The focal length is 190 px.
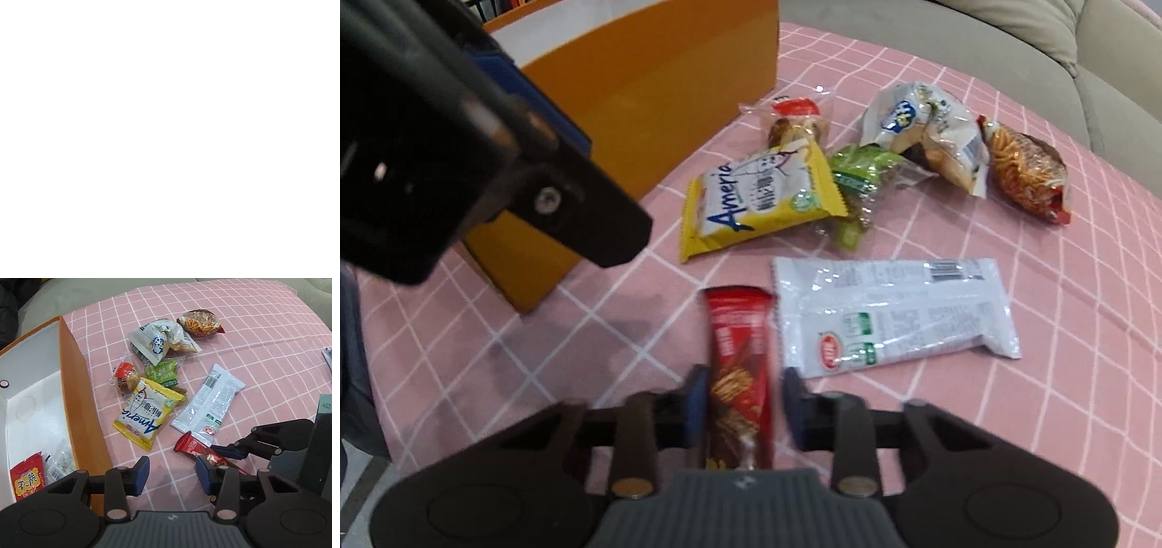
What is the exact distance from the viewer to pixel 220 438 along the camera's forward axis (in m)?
0.262

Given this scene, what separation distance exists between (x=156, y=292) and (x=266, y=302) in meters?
0.317

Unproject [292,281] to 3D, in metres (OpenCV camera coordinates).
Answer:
(0.572, -0.609, 0.545)

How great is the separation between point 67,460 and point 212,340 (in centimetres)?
33.4

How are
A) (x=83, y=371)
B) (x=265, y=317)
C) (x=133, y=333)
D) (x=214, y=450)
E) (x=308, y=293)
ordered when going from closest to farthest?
(x=214, y=450)
(x=83, y=371)
(x=133, y=333)
(x=265, y=317)
(x=308, y=293)

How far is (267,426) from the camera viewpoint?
19.0 centimetres

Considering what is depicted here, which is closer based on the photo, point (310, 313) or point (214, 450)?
point (214, 450)

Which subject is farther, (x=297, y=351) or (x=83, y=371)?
(x=297, y=351)

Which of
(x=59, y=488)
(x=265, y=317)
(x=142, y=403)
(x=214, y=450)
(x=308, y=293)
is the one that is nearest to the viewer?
(x=59, y=488)

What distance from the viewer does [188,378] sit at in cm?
30.6

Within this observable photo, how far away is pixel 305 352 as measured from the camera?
0.337 m

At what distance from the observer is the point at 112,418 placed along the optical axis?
0.279 m

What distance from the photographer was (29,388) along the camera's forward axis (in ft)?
1.011

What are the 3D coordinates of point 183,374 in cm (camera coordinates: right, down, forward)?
(2.9, -6.5, 31.0)

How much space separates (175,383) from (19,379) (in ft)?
1.001

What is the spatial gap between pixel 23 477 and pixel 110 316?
1.250ft

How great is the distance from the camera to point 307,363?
1.056 ft

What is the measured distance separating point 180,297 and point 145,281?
156 millimetres

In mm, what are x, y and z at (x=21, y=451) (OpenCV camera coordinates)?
(-262, 68, 257)

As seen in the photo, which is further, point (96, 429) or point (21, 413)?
point (21, 413)

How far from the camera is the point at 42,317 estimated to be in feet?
1.411

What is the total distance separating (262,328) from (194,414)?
287 millimetres

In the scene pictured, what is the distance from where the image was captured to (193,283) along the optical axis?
470mm
